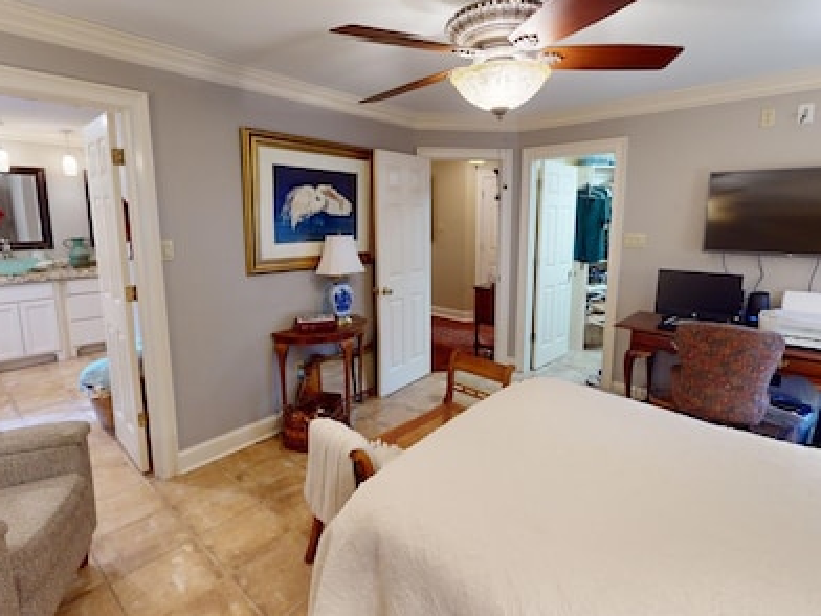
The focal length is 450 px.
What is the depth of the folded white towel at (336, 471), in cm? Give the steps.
Opposite edges: (343, 422), (313, 517)
True span ≈ 35.1 cm
Apparent span = √((343 − 313)² + (517 − 422)²) = 100 px
Distance = focal length × true span / apparent span = 450 × 35.1 / 100 = 157.9 cm
